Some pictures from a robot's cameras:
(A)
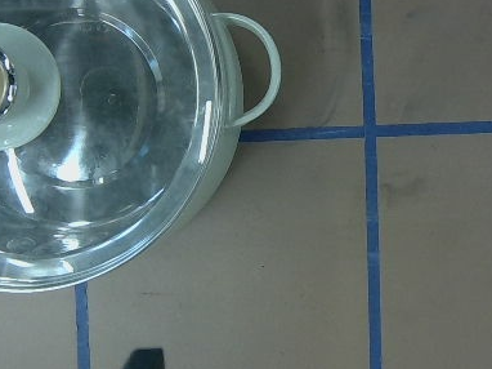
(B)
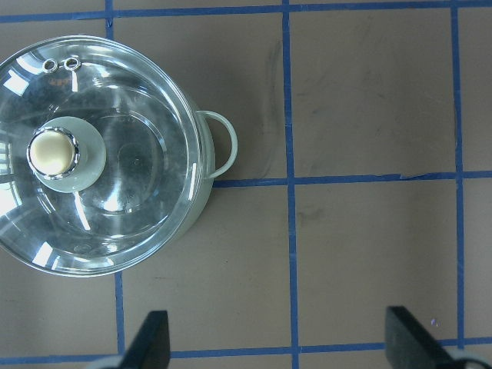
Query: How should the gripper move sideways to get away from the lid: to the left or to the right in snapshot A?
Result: right
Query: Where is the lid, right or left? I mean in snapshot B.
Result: left
